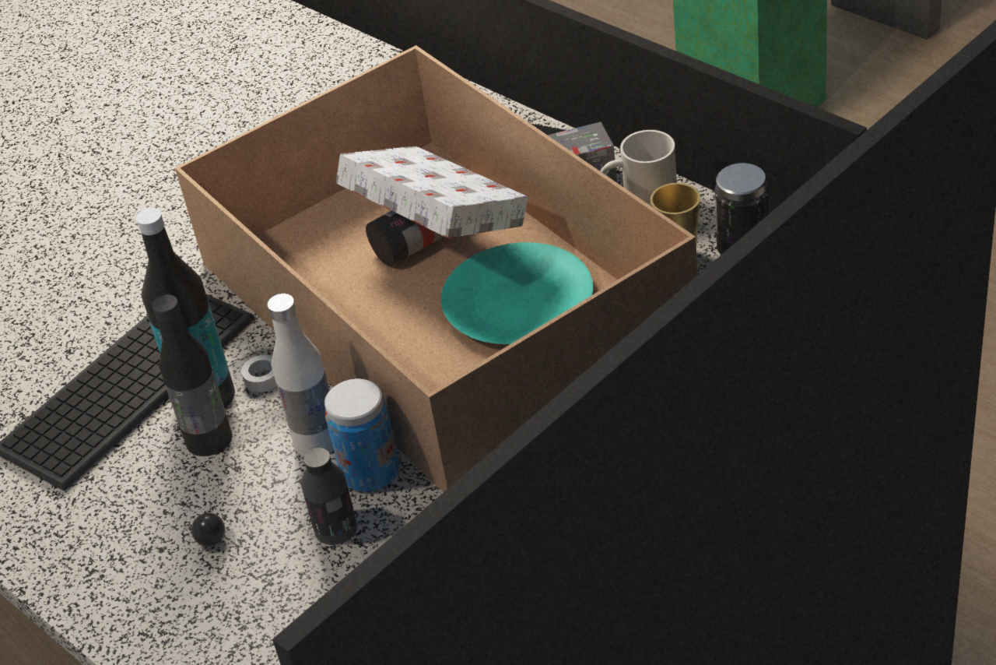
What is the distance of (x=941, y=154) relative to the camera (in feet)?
6.42

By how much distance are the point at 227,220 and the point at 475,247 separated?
0.35 m

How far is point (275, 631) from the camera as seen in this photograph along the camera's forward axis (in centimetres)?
198.6

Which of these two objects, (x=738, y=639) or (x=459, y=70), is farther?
(x=459, y=70)

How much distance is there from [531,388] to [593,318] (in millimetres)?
111

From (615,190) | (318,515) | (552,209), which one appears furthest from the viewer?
(552,209)

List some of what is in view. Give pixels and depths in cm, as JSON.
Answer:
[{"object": "mug", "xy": [646, 163], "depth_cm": 238.7}, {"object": "bottle", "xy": [299, 378], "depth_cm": 208.9}]

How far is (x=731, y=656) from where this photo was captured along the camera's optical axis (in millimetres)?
2097

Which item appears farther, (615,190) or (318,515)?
(615,190)

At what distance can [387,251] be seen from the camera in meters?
2.40

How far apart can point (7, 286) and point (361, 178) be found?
55.4cm

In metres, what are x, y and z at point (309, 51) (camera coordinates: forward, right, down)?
(2.856, -0.306, -0.455)

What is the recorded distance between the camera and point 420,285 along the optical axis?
239.2 cm

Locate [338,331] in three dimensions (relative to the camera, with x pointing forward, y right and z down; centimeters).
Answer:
(213.9, -19.3, -0.1)

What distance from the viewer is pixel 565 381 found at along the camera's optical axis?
212.8 centimetres

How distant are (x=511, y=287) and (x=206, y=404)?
0.45 metres

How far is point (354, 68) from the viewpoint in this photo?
9.205 feet

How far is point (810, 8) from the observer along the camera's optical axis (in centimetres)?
384.1
